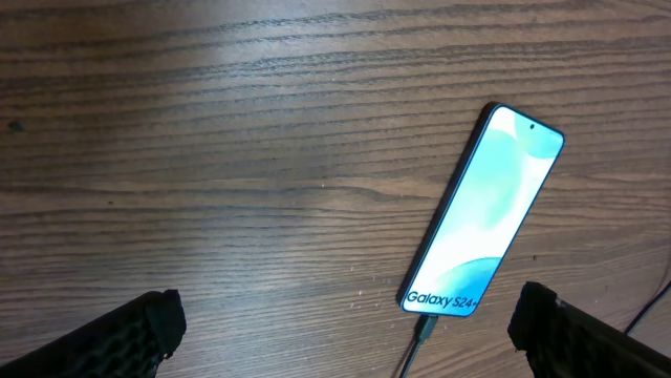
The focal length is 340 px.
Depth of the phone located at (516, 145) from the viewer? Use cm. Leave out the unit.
22.7
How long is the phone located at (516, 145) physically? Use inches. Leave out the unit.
6.2
